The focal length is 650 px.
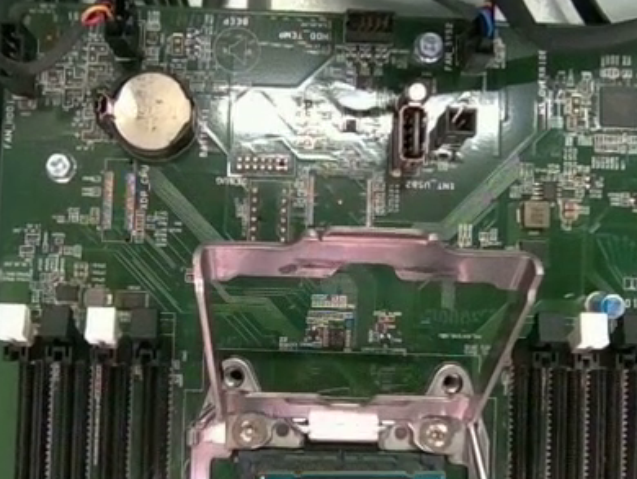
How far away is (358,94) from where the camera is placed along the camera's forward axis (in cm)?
17.5

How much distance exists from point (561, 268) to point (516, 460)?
5.1cm

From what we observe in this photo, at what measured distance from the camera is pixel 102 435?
0.518 feet

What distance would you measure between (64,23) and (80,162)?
0.037 metres

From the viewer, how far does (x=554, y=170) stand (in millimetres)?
174

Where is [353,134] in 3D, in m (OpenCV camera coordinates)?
(0.009, -0.027, 0.173)

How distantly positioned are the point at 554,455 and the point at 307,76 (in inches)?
4.61

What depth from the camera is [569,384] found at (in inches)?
6.41

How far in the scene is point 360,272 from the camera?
0.553ft

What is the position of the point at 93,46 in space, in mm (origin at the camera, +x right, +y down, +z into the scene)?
(-59, -50, 174)

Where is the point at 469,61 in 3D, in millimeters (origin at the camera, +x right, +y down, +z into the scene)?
(39, -45, 170)

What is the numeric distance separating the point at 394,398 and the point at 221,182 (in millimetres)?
71

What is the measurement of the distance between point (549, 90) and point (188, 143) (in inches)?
3.81

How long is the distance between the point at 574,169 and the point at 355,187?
0.059m

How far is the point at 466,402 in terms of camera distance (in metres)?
0.164

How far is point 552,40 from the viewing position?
16.3cm

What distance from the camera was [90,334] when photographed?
146 millimetres

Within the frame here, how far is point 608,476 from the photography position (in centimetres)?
16.0
